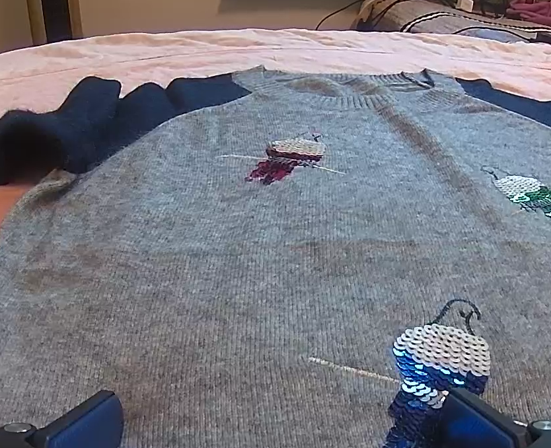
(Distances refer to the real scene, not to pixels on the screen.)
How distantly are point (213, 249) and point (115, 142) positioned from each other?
12.4cm

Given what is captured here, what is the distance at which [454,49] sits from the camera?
578mm

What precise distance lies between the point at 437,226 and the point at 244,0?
125.1 centimetres

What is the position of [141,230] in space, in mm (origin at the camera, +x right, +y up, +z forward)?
(-59, -2, 211)

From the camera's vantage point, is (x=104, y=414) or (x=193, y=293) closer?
(x=104, y=414)

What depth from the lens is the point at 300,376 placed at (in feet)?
0.482

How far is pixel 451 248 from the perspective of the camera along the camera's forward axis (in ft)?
0.668

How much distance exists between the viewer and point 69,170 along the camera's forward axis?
0.249 meters

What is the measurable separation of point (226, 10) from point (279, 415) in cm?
134.0

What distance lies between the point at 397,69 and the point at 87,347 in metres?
0.402

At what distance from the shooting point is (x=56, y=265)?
192 millimetres

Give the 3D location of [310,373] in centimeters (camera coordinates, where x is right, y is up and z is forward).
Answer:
(1.1, -4.6, 14.8)

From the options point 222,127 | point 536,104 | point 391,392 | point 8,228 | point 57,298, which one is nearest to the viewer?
point 391,392

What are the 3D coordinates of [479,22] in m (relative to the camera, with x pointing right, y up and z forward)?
(0.443, 0.457, 0.962)

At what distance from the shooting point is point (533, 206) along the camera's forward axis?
0.237 meters

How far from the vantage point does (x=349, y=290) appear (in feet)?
0.594

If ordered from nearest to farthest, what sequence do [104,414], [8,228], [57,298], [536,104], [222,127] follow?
[104,414] → [57,298] → [8,228] → [222,127] → [536,104]

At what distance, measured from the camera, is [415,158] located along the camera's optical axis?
28.5 centimetres

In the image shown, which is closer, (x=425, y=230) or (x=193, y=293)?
(x=193, y=293)

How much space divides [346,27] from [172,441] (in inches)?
52.69

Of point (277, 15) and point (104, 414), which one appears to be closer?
point (104, 414)

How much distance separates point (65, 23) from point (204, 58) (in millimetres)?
779

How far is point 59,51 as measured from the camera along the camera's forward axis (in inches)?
22.85
